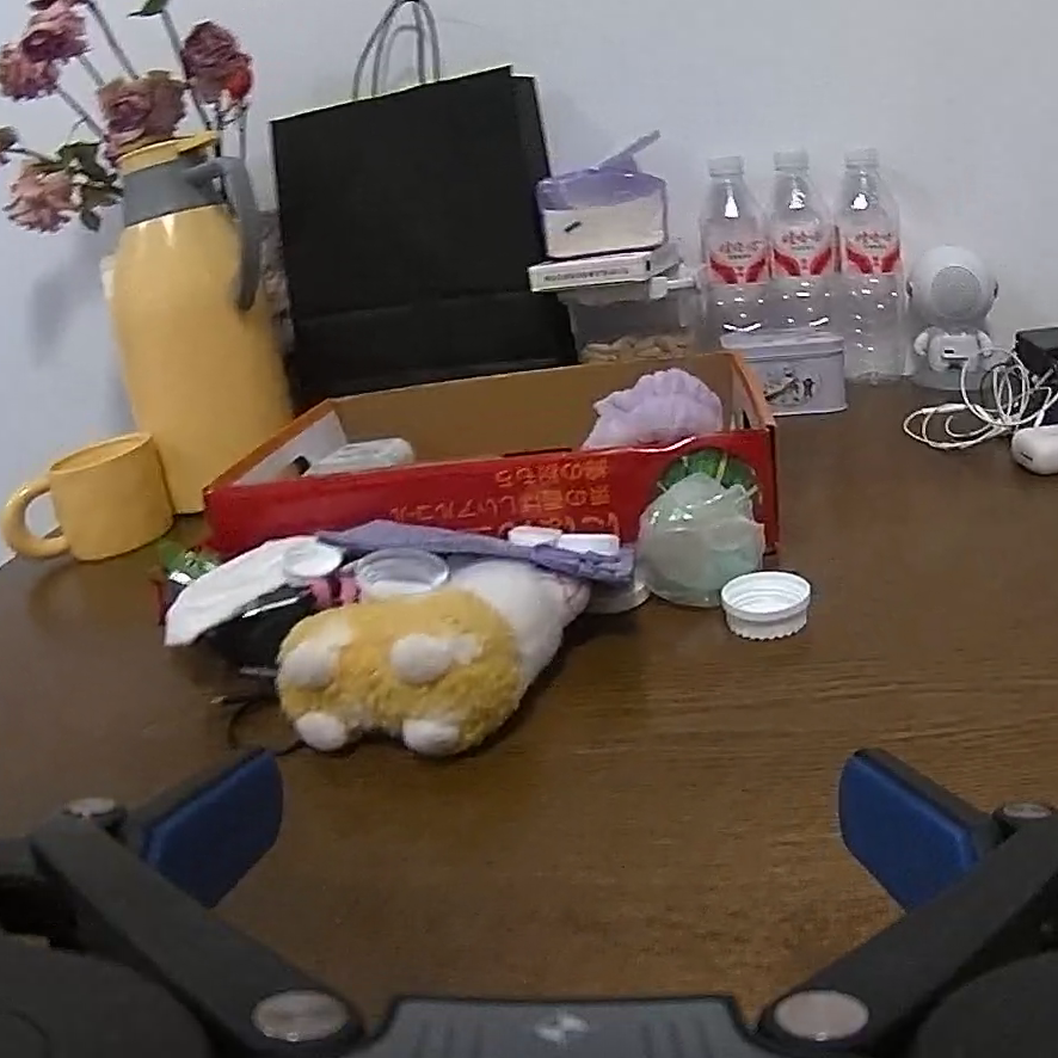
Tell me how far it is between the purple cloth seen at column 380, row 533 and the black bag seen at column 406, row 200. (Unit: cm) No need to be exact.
roughly 43 cm

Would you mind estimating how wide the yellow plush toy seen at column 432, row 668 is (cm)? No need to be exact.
roughly 6 cm

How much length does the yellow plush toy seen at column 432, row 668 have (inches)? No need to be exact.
roughly 5 in

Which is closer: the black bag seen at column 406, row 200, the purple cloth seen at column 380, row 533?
the purple cloth

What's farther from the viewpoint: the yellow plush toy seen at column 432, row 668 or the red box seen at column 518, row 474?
the red box

